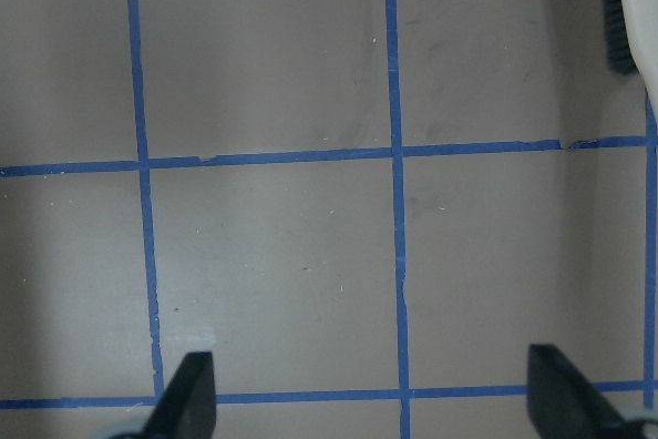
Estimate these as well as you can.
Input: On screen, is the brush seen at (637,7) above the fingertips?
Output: Yes.
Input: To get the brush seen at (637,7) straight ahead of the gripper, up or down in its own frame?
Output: Go up.
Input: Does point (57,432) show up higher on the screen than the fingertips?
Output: No.
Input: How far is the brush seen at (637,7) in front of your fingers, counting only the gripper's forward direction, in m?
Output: The brush seen at (637,7) is 0.281 meters ahead.
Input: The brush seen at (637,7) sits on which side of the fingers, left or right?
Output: Right!
